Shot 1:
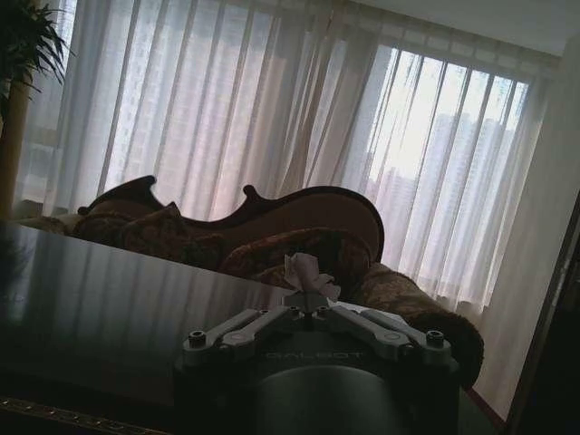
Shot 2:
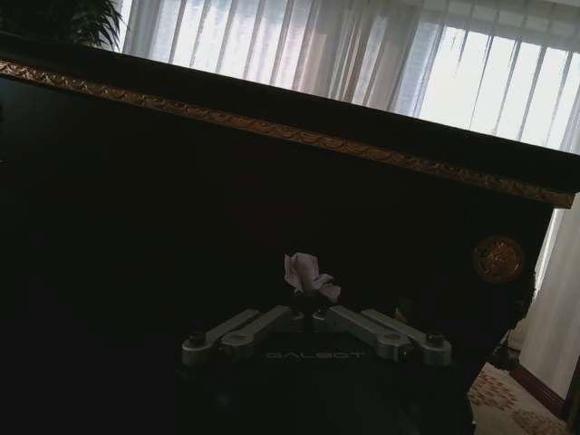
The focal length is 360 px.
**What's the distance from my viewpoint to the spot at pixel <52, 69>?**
Somewhere near 0.32 metres.

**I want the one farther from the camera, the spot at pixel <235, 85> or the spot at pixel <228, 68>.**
The more distant is the spot at pixel <228, 68>.

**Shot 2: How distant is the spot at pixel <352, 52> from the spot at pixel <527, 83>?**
I'd say 1.25 metres.

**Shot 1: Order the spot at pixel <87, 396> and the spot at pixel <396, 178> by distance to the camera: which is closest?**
The spot at pixel <87, 396> is in front.

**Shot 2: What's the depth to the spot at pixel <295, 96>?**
Roughly 0.31 metres from the viewpoint.

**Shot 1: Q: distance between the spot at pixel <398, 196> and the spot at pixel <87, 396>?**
Estimated: 2.58 metres.

